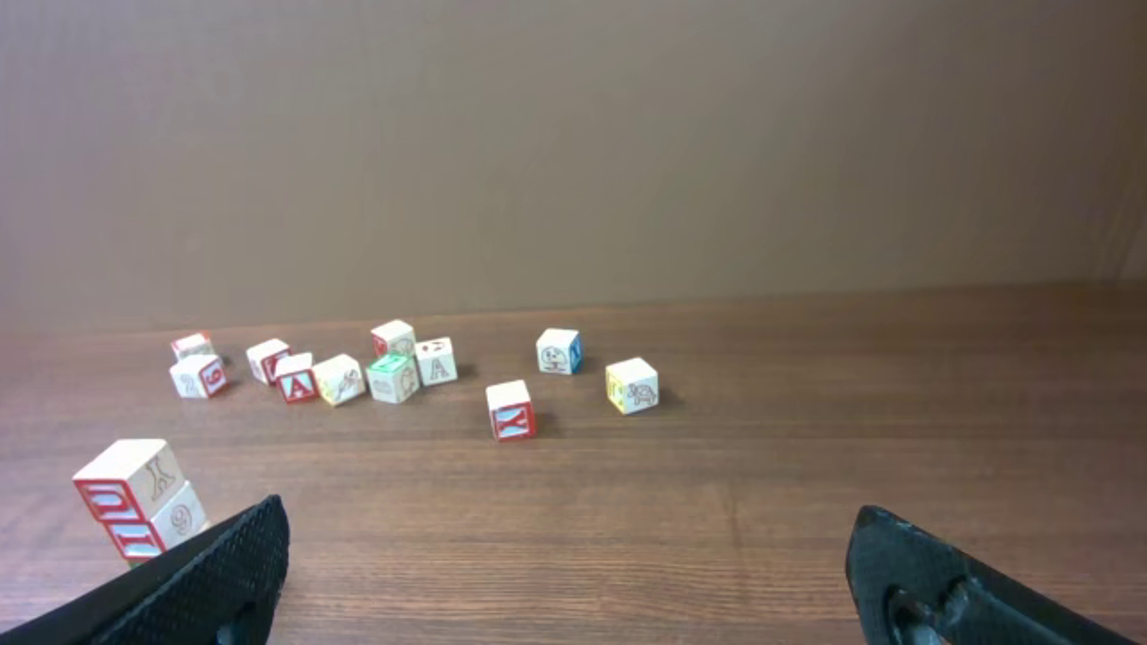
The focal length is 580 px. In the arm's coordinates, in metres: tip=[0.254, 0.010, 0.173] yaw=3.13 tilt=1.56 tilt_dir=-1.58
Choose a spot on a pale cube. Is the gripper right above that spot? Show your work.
Pale cube: pixel (436, 350)
Spot straight below the gripper: below the picture
Offset right in the picture ~ -0.132 m
Offset up in the picture ~ 0.379 m
Picture right, in the arm's axes = (cos(yaw), sin(yaw)) = (cos(3.13), sin(3.13)) = (-1.000, 0.012)
Picture up, in the arm's axes = (-sin(yaw), cos(yaw)) = (-0.012, -1.000)
Move = offset right * picture right + offset up * picture up = -0.132 * (-1.000, 0.012) + 0.379 * (-0.012, -1.000) = (0.127, -0.381) m
New position = tip + move = (0.254, 0.010) + (0.127, -0.381) = (0.381, -0.371) m
Distance to move = sqrt(0.127**2 + (-0.381)**2) = 0.402 m
Lined up (within 0.02 m)? 0.402 >= 0.02, so no
